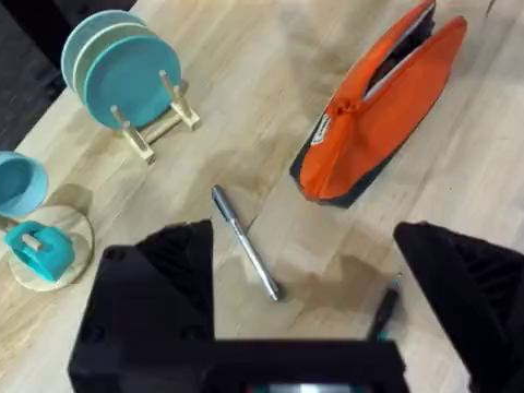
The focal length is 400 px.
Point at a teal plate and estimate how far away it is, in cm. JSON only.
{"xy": [123, 85], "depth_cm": 43.2}
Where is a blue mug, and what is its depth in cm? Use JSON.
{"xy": [10, 178], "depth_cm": 36.0}
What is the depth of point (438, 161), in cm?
42.6
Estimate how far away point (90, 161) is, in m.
0.49
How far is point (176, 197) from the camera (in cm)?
46.0
